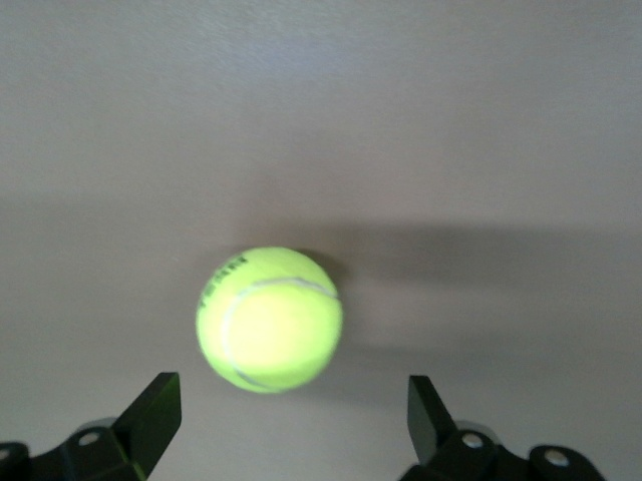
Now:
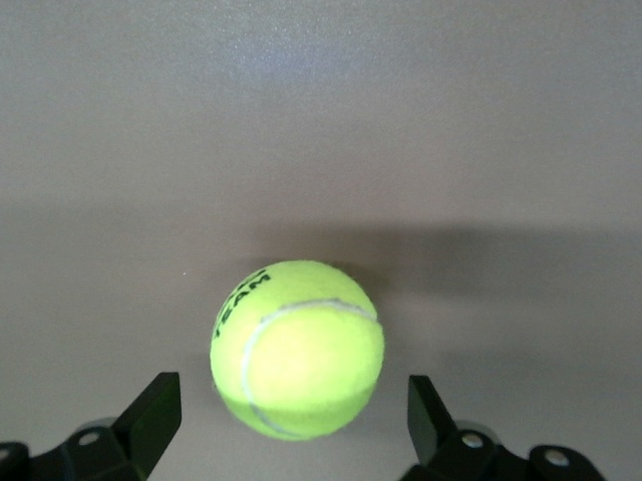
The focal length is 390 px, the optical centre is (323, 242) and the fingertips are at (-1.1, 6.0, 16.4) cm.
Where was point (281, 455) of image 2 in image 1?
[260, 416]
